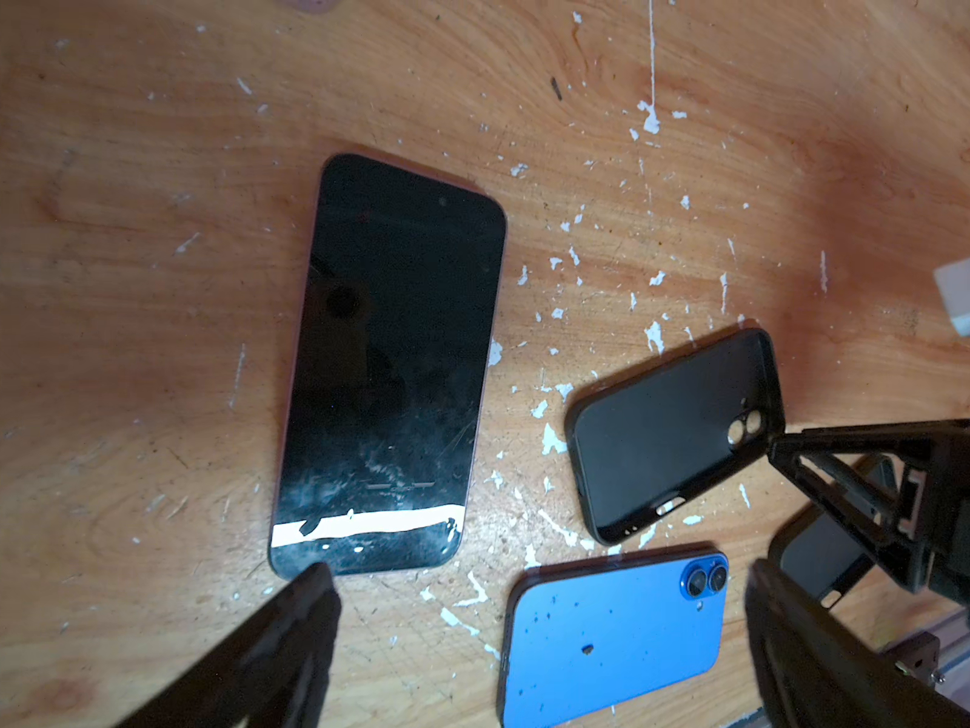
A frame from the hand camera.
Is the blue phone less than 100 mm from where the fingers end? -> No
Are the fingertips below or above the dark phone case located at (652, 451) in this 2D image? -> Below
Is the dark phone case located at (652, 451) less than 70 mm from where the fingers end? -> No
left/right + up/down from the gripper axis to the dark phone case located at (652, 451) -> Right 67 mm and down 59 mm
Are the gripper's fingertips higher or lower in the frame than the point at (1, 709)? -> Higher
